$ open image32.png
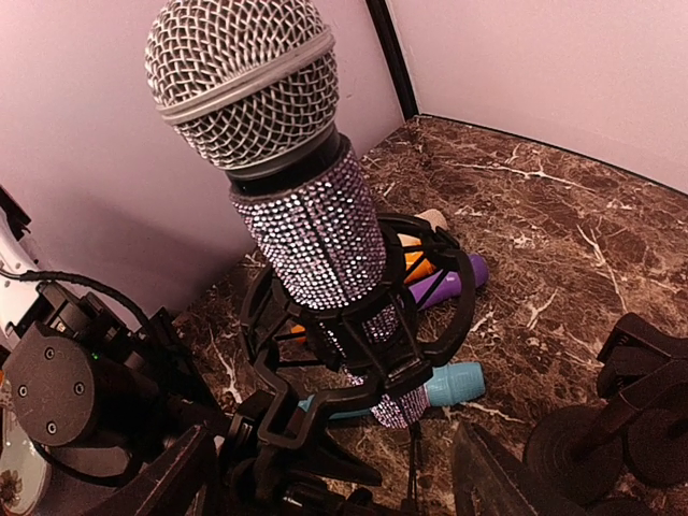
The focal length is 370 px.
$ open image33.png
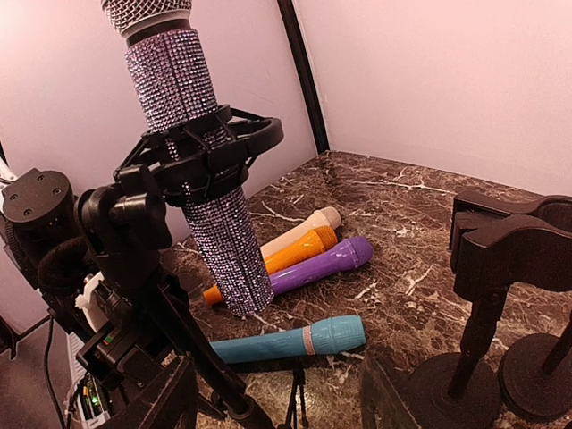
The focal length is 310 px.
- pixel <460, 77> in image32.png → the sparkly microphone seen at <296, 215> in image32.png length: 0.73 m
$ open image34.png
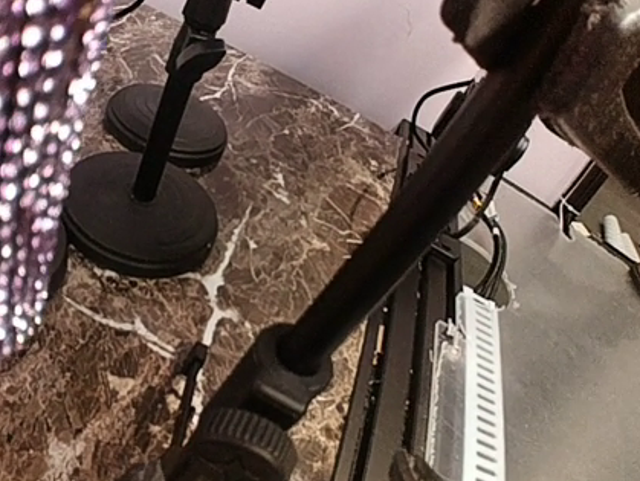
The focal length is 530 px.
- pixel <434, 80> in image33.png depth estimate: 0.56 m
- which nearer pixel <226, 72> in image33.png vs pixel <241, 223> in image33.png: Pixel <241, 223> in image33.png
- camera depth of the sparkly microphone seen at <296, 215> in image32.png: 0.10 m
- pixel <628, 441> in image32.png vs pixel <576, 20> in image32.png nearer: Pixel <628, 441> in image32.png
